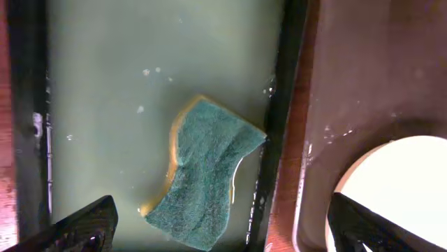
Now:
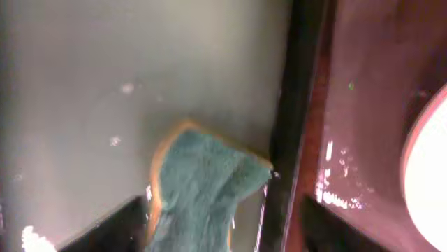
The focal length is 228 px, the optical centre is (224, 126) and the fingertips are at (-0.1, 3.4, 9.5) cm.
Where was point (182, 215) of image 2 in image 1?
[194, 169]
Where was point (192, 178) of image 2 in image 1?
[203, 139]
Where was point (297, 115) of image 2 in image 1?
[287, 95]
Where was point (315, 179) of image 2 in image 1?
[302, 145]
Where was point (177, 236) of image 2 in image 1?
[190, 187]
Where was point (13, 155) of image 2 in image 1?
[65, 120]
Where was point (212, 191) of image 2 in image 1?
[219, 150]
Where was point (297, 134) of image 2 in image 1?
[286, 110]
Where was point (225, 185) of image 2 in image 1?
[229, 146]
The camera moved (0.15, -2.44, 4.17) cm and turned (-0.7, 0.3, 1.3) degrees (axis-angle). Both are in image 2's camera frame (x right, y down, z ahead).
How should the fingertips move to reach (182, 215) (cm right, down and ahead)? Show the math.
In image 1: (194, 169)
Lens distortion: small
Without the rotation = (194, 169) rotated by (0.7, -0.3, -1.3) degrees = (194, 167)
Shift in y = 167 − 215 = -48 px
Pixels from centre = 167 − 126 = 41 px
Depth = (focal length × move down − pixels from centre × move ahead) / shift = (228 × (-2.44) − 41 × 4.17) / (-48) = (-556.32 − 170.97) / (-48) = -727.29 / (-48) = 15.2 cm
Right of the camera = (x − centre x) × depth / focal length = (182 − 224) × 15.2 / 228 = -2.8 cm
Down from the camera = (y − centre y) × depth / focal length = (215 − 126) × 15.2 / 228 = 5.9 cm
Offset = (right, down, depth) − fingertips = (-2.8, 5.9, 15.2) − (-0.1, 3.4, 9.5) = (-2.7, 2.5, 5.7) cm
Between the fingers? no
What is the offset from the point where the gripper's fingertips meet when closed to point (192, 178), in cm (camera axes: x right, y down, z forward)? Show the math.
In image 1: (203, 139)
Lens distortion: small
Without the rotation = (203, 139) rotated by (0.7, -0.3, -1.3) degrees = (202, 137)
Shift in y = 137 − 178 = -41 px
Pixels from centre = 137 − 126 = 11 px
Depth = (focal length × move down − pixels from centre × move ahead) / shift = (228 × (-2.44) − 11 × 4.17) / (-41) = (-556.32 − 45.87) / (-41) = -602.19 / (-41) = 14.7 cm
Right of the camera = (x − centre x) × depth / focal length = (192 − 224) × 14.7 / 228 = -2.1 cm
Down from the camera = (y − centre y) × depth / focal length = (178 − 126) × 14.7 / 228 = 3.4 cm
Offset = (right, down, depth) − fingertips = (-2.1, 3.4, 14.7) − (-0.1, 3.4, 9.5) = (-2.0, 0.0, 5.2) cm
Between the fingers? no
